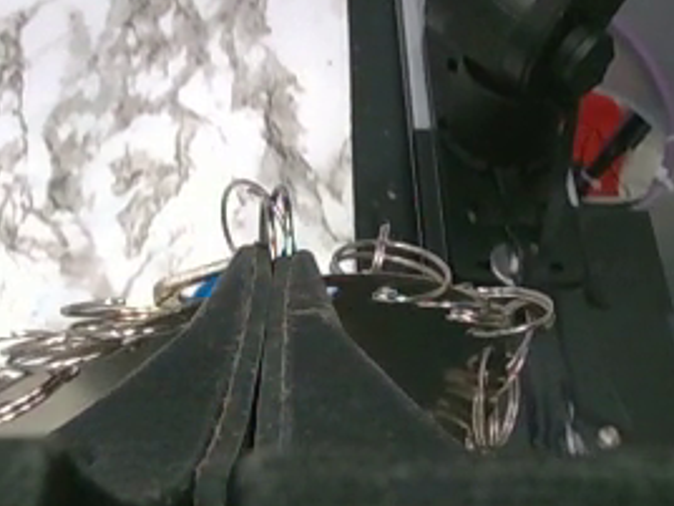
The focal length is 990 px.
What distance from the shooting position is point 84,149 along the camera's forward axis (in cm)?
53.9

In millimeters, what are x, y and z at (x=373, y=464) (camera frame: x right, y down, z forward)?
(1, 7, 34)

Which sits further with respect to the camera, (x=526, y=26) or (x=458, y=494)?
(x=526, y=26)

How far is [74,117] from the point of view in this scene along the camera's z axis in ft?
1.81

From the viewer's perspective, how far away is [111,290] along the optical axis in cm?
48.8

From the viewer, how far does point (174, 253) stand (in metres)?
0.51

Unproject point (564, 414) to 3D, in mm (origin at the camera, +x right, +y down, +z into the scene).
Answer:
(106, 74, 473)

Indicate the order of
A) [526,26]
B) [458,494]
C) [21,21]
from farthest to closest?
[21,21]
[526,26]
[458,494]

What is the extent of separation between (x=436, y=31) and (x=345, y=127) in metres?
0.11

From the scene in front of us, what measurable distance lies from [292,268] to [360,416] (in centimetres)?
5.3

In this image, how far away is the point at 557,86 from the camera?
1.517 ft

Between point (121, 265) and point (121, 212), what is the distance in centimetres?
3.4

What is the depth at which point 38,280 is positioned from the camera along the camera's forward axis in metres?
0.49

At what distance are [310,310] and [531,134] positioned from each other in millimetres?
421

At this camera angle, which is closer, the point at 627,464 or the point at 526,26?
the point at 627,464

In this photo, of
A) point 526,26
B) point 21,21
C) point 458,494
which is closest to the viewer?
point 458,494

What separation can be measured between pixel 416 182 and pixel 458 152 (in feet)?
0.10

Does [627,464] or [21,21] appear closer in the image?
[627,464]

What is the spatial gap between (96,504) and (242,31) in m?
0.59

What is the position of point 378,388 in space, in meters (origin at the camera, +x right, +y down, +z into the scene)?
(0.004, 0.012, 0.093)

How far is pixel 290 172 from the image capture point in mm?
544

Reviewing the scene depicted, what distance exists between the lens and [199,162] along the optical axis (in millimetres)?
543

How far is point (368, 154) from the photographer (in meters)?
0.56
